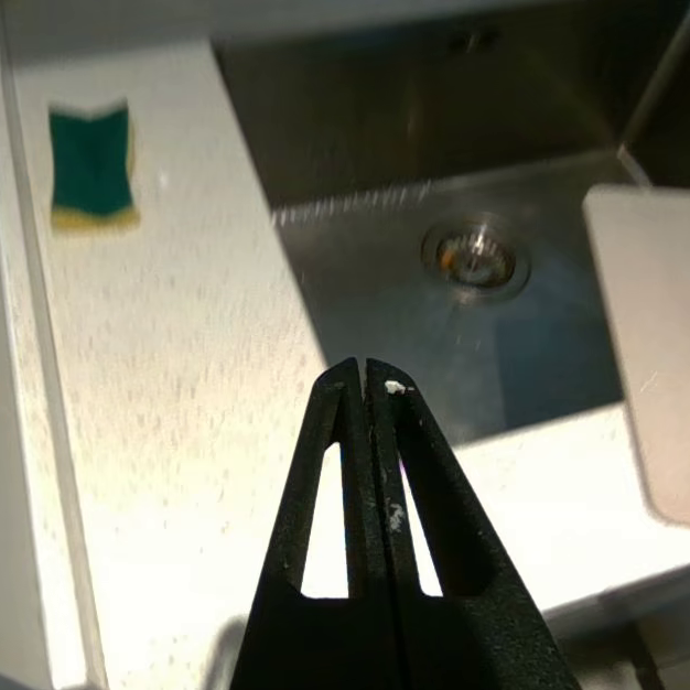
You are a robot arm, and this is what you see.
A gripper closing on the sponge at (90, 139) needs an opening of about 5.0 centimetres.
